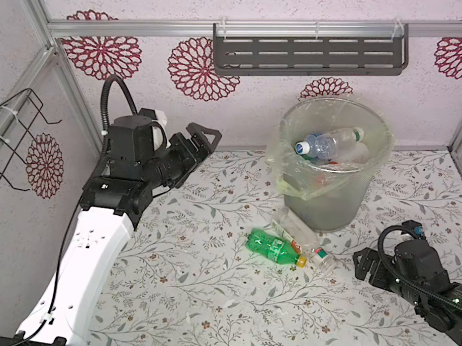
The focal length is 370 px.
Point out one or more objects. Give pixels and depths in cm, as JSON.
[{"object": "green bottle yellow cap", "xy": [280, 250], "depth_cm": 93.1}, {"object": "clear bottle red cap", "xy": [354, 154], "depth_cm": 93.7}, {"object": "green plastic bin liner", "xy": [297, 175], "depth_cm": 85.8}, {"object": "silver mesh waste bin", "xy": [333, 196], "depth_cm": 95.6}]
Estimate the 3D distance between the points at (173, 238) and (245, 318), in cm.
30.0
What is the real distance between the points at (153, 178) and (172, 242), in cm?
44.1
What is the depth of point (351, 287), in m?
0.932
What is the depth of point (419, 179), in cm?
116.4
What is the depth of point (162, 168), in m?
0.626
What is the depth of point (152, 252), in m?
0.996
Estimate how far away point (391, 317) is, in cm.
88.5
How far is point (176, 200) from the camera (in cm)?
110.6
